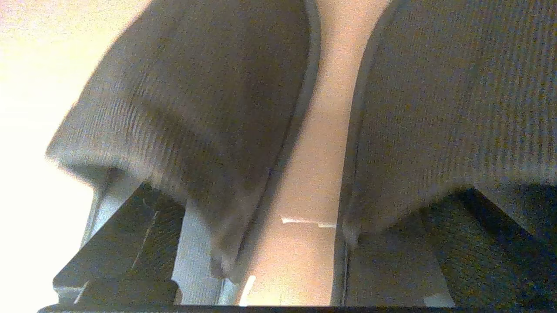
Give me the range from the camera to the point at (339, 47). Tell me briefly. Somewhere near 0.147 m.
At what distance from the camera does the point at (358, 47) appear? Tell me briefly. 0.145 m from the camera.
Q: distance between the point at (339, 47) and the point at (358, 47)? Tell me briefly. About 0.010 m.
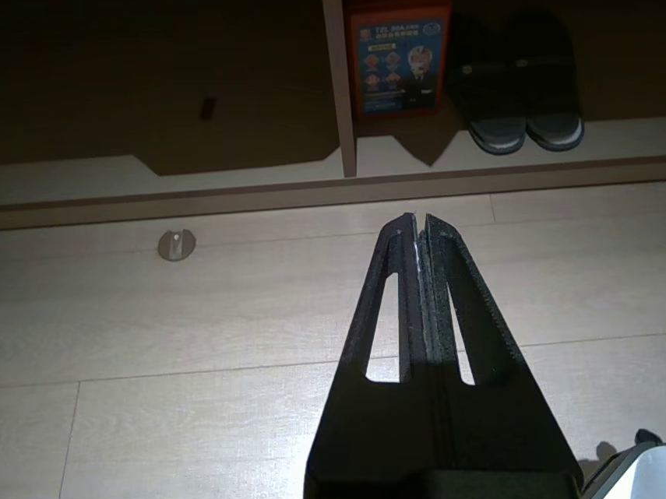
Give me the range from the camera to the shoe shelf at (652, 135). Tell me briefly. Somewhere near 0.739 m.
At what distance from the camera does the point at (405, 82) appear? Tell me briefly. 0.729 m from the camera.
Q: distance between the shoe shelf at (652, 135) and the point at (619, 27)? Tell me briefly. About 0.220 m.
